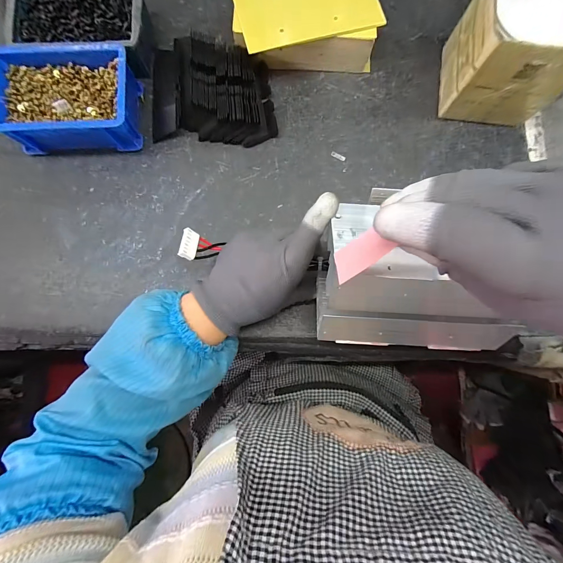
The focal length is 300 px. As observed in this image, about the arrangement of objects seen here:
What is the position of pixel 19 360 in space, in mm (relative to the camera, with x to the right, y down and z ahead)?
(-530, 159, 622)

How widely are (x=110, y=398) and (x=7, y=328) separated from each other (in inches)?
7.09

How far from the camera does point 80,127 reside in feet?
1.040

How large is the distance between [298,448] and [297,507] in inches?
1.73

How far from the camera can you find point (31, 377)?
74.4cm

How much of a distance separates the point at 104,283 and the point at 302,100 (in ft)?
1.078

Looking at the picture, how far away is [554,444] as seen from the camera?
0.655 m

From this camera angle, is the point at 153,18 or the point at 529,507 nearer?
the point at 153,18

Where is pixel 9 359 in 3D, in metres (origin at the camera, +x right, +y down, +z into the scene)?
(-0.527, 0.151, 0.596)

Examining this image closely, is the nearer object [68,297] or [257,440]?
[257,440]

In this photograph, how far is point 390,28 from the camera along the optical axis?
15.38 inches

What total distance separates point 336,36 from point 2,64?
0.374m

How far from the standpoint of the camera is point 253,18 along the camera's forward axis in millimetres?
331

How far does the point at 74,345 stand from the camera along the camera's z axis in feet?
1.114

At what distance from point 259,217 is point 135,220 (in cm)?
14.5

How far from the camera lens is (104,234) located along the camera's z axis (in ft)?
1.144

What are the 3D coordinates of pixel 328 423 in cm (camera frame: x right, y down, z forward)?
(4.4, 13.3, 28.7)

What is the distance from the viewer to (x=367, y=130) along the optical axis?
37.3 centimetres

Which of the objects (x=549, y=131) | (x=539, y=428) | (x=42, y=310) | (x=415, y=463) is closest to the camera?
(x=415, y=463)

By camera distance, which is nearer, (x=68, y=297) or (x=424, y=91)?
(x=68, y=297)

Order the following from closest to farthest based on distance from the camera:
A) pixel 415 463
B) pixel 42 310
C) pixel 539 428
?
1. pixel 415 463
2. pixel 42 310
3. pixel 539 428

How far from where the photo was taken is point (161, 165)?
14.23 inches

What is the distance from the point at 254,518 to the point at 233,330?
0.470ft
